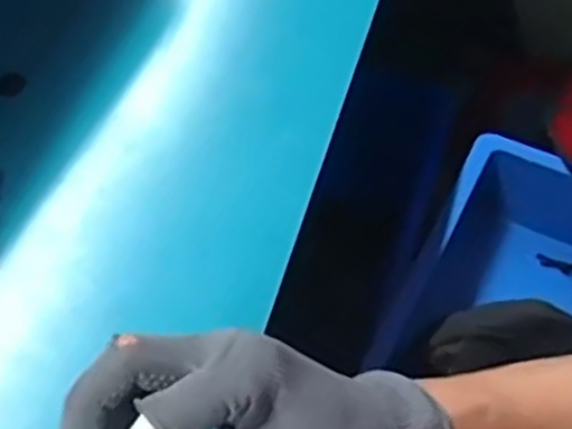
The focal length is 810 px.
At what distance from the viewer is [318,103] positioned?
0.556 metres

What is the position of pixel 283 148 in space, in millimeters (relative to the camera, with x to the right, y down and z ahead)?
(-6, -42, 541)

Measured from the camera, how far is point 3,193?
512 millimetres

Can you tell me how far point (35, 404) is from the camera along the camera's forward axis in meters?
0.435

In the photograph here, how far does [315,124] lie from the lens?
0.549 meters

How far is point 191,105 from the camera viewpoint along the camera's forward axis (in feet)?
1.888

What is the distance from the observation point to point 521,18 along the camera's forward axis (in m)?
0.977

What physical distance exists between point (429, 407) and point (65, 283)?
22.4cm

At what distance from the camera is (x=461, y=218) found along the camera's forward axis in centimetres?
89.1

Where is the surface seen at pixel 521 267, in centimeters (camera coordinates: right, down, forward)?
(22.5, 5.6, 87.7)

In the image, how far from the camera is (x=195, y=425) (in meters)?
0.327

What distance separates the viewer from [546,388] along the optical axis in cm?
42.5

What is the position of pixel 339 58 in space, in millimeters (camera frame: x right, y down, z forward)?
(30, -103, 573)
